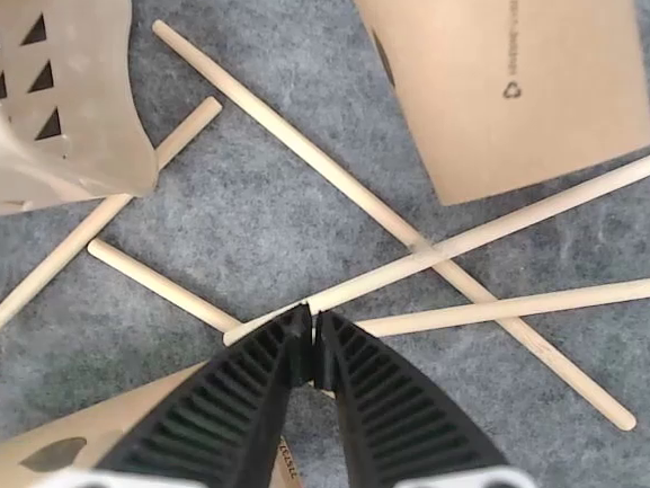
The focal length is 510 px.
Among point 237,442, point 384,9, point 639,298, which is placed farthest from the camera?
point 639,298

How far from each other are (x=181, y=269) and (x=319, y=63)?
80mm

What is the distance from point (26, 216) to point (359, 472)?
0.14 meters

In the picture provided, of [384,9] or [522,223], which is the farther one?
[522,223]

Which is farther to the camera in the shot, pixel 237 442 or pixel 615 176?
pixel 615 176

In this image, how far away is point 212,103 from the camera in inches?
6.49

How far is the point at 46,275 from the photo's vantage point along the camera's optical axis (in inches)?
6.63

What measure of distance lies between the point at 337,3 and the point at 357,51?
0.02 m

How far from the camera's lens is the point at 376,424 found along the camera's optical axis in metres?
0.09

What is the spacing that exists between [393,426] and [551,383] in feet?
0.29

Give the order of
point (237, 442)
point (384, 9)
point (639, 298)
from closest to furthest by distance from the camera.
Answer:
point (237, 442), point (384, 9), point (639, 298)

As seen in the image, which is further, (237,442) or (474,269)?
(474,269)

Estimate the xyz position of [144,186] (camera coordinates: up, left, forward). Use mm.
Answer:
(18, 57, 163)

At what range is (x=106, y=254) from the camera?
0.545 ft

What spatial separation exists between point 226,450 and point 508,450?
0.357 feet

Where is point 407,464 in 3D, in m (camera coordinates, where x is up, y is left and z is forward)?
(-0.036, -0.013, 0.083)

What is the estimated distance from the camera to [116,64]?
16.5 centimetres

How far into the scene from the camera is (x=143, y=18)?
0.552ft

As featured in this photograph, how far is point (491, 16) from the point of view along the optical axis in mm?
101

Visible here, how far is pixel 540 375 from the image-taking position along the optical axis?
0.523ft

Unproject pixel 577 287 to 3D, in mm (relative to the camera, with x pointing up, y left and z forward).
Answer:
(-14, -78, 158)

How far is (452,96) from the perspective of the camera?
11.0cm

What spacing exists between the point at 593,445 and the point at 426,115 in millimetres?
117
